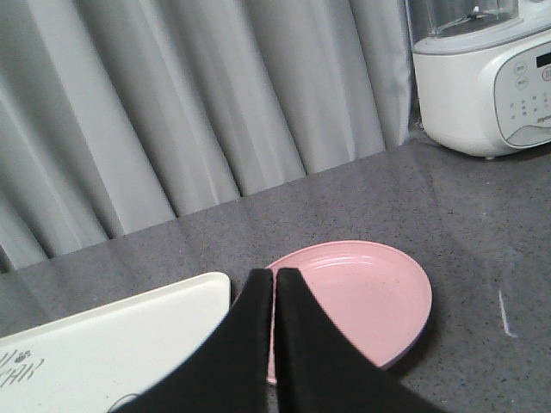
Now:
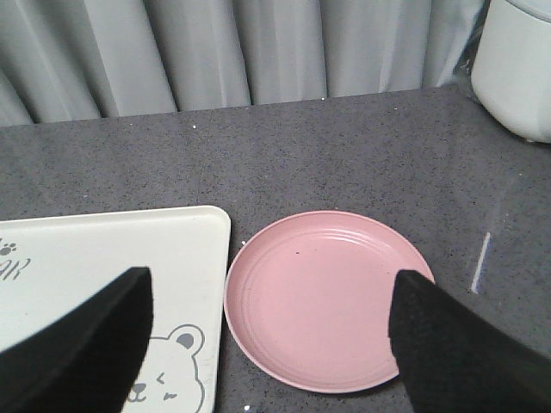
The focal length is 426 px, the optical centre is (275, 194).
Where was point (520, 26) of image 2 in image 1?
[439, 66]
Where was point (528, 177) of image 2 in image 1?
[495, 183]
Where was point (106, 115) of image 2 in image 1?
[113, 236]
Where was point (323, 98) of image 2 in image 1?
[303, 177]
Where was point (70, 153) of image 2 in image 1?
[81, 272]
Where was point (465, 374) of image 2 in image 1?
on the gripper
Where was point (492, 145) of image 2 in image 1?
[458, 170]
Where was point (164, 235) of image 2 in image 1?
[168, 307]
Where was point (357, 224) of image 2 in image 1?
[345, 249]
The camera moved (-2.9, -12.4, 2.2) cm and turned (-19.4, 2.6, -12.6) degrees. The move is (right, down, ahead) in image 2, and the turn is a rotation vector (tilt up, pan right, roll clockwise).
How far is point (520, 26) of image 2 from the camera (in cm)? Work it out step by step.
Match in image 1: (439, 66)
Lens distortion: small
Without the rotation = (439, 66) rotated by (19.4, -2.6, 12.6) degrees = (486, -64)
Disparity in y = -64 − 26 = -90 px
Pixels from centre = -64 − 194 = -258 px
Depth = (focal length × move down − pixels from centre × move ahead) ÷ disparity = (426 × (-12.4) − (-258) × 2.2) ÷ (-90) = (-5282.4 − (-567.6)) ÷ (-90) = -4714.8 ÷ (-90) = 52.4 cm
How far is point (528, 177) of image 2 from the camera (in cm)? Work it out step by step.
Match in image 1: (495, 183)
Lens distortion: small
Without the rotation = (495, 183) rotated by (19.4, -2.6, 12.6) degrees = (494, 84)
Disparity in y = 84 − 177 = -93 px
Pixels from centre = 84 − 194 = -110 px
Depth = (focal length × move down − pixels from centre × move ahead) ÷ disparity = (426 × (-12.4) − (-110) × 2.2) ÷ (-93) = (-5282.4 − (-242)) ÷ (-93) = -5040.4 ÷ (-93) = 54.2 cm
